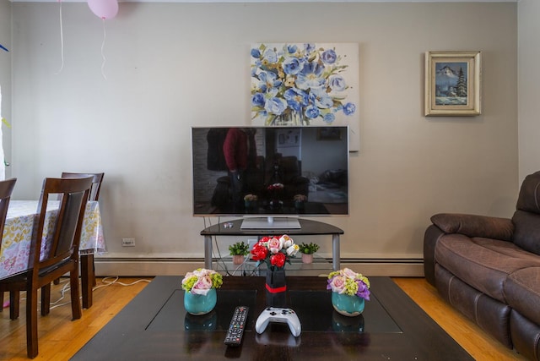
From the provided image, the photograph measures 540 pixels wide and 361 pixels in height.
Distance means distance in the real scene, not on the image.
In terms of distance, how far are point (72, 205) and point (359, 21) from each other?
2.56m

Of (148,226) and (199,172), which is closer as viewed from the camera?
(199,172)

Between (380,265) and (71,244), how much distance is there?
7.57 feet

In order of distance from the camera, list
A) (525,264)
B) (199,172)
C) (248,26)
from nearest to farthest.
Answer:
(525,264) → (199,172) → (248,26)

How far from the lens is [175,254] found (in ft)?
8.15

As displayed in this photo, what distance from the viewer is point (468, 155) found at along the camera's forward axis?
243 centimetres

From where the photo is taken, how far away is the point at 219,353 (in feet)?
2.85

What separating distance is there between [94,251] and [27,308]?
519 mm

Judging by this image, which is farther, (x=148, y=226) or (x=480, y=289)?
(x=148, y=226)

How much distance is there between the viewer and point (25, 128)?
97.3 inches

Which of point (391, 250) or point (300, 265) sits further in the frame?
point (391, 250)

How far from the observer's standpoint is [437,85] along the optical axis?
2.39 m

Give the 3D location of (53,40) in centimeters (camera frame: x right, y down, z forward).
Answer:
(-188, -122, 246)

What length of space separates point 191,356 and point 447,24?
300 cm

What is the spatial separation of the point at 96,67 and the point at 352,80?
7.24ft

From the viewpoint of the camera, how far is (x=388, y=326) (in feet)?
3.33

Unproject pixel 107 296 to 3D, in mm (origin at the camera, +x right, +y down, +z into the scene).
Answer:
(-1219, 868, 2125)

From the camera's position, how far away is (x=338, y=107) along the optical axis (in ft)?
7.84

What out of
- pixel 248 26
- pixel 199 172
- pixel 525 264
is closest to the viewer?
pixel 525 264

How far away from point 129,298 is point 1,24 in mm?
2509

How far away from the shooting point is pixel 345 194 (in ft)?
6.81

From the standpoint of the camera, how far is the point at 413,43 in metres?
2.43

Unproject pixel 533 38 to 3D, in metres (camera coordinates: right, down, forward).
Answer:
(2.12, -1.14, 2.27)
